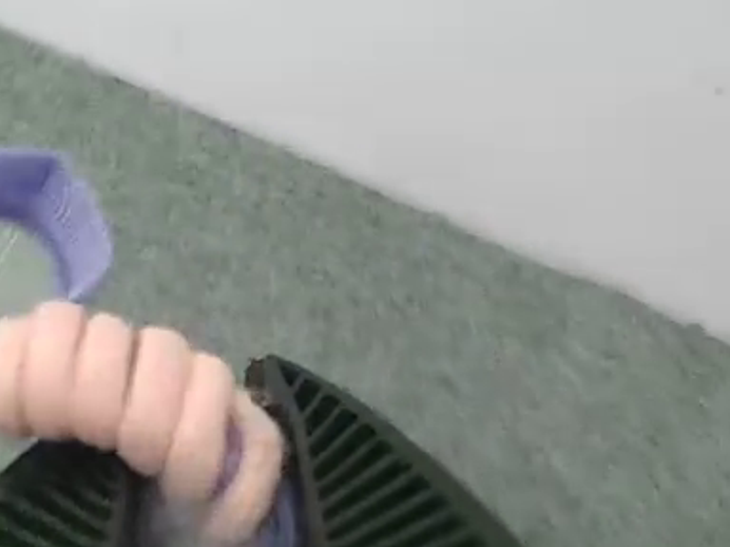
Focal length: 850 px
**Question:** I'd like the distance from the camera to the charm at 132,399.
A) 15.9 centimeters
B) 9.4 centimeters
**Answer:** B

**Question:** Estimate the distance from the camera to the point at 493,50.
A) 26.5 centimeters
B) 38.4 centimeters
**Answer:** B

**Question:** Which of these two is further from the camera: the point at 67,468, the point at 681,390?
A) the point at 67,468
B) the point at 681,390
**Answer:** B

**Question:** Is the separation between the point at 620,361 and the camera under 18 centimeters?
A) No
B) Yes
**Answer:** A

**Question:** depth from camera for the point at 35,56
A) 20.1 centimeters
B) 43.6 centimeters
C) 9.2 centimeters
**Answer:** B

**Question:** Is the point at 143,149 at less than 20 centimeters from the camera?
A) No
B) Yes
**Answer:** A

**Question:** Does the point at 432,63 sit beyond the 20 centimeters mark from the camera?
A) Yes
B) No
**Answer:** A

